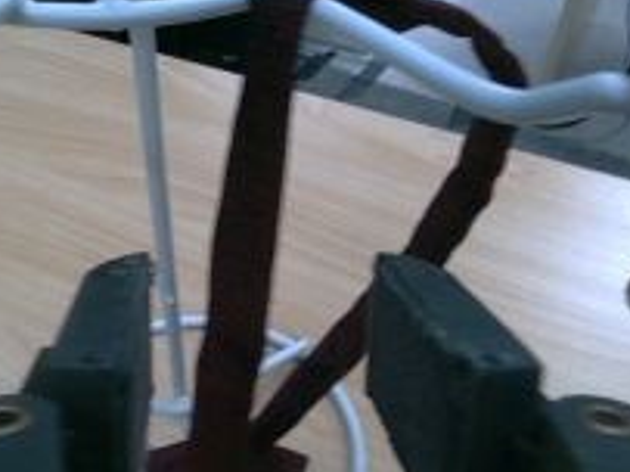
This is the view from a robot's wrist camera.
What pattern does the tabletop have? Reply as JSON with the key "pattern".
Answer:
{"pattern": "wood grain"}
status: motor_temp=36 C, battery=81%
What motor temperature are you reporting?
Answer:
36 C
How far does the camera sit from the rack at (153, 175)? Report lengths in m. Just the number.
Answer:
0.176
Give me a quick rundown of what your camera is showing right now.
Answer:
I see a white wire stand with a dark brownish-red fabric strap looped over it, above a light wood-look surface. Two dark gripper fingers reach in from the bottom on either side of the strap. Beyond the edge of the surface there is a blurry background with some dark and grey areas.
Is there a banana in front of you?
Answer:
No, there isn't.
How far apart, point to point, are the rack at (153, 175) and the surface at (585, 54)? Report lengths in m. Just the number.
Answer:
1.608
